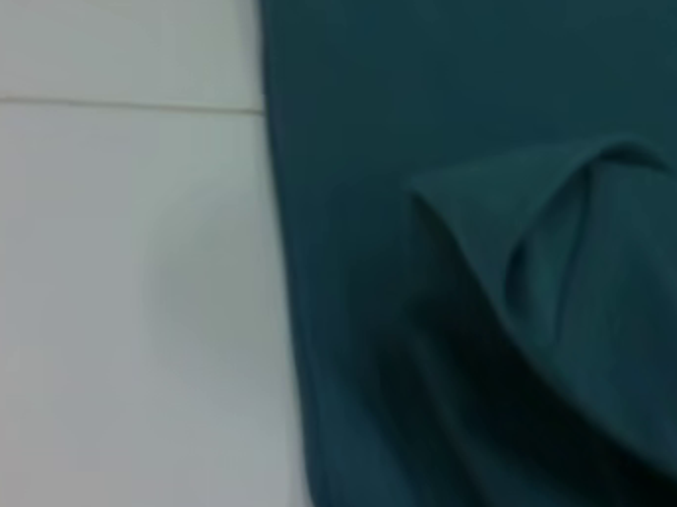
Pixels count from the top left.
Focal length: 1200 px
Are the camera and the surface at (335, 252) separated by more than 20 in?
No
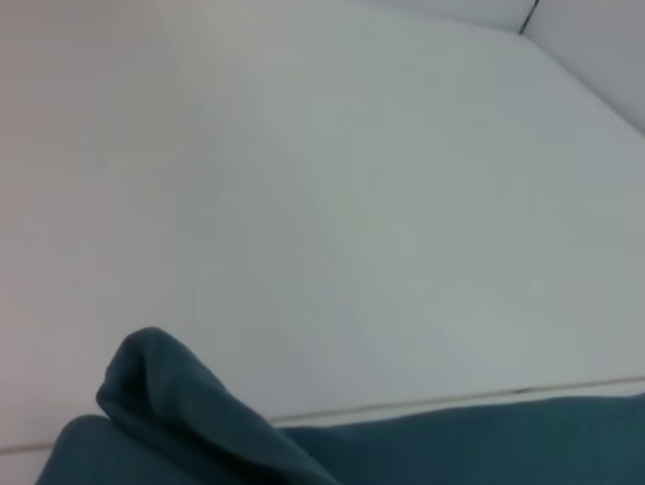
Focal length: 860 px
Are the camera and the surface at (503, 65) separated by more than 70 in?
No
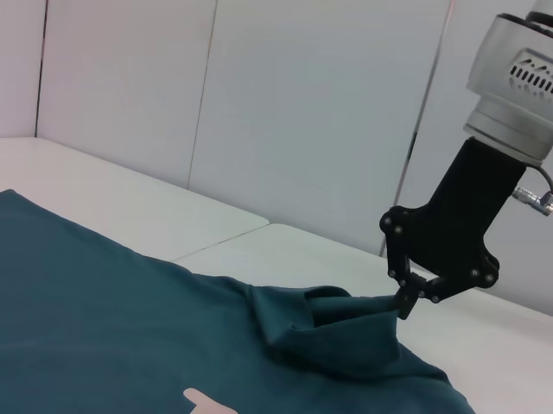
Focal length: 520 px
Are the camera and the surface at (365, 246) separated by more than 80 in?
No
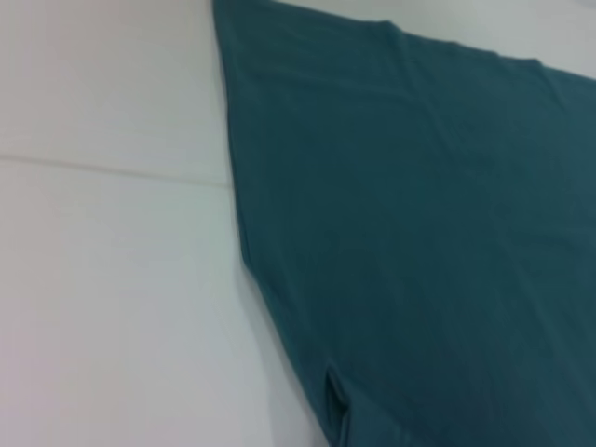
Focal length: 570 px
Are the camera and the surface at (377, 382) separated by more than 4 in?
Yes
